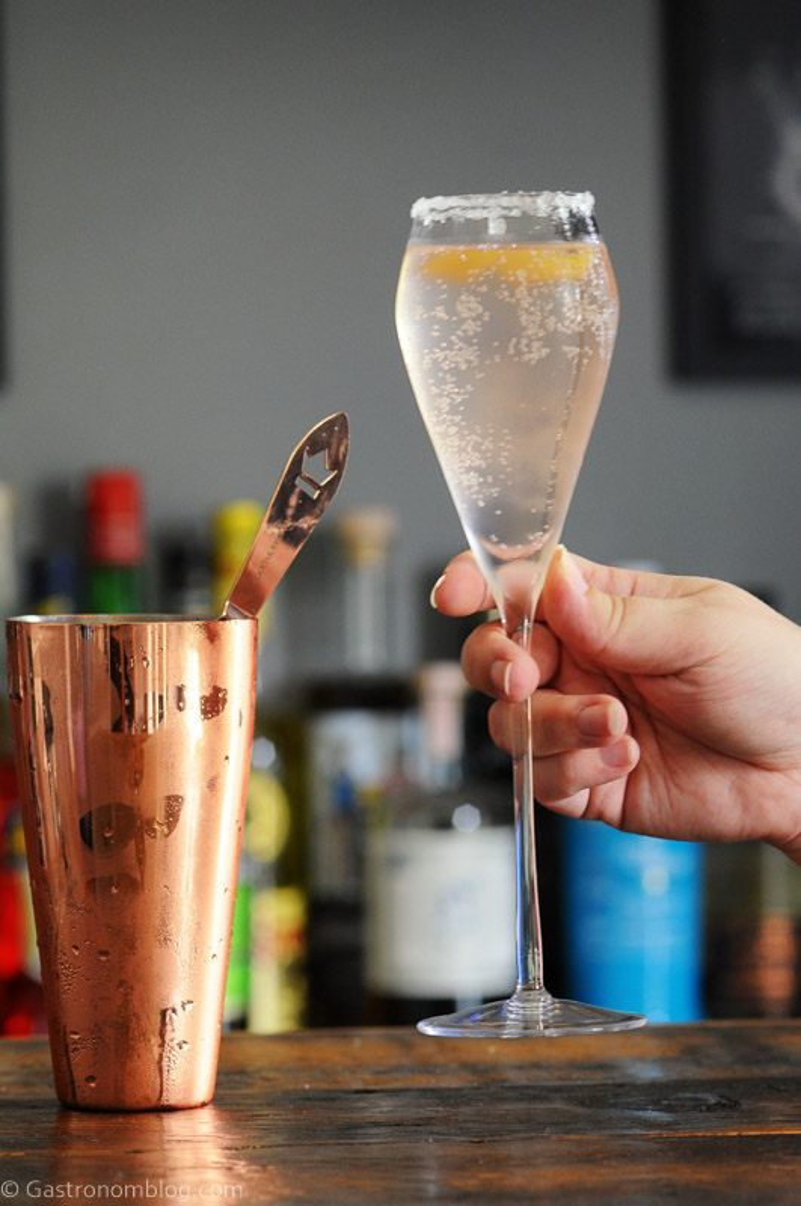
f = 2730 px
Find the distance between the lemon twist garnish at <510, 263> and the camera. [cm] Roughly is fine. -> 79
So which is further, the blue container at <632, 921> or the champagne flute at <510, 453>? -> blue container
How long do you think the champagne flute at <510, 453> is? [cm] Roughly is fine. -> 24
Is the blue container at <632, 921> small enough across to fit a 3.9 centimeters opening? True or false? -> False.
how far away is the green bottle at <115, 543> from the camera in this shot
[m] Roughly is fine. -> 1.36
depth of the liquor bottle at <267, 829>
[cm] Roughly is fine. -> 137
